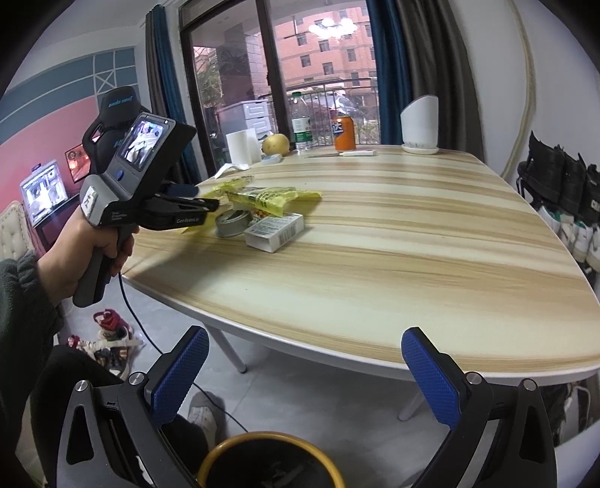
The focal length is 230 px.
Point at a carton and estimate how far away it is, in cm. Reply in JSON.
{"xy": [276, 231], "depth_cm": 22.3}
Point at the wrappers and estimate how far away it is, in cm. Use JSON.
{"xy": [270, 197], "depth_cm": 24.7}
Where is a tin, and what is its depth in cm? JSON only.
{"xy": [233, 223], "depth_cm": 26.4}
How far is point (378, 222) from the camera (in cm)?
24.4
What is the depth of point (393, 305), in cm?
14.7
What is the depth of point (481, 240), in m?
0.191
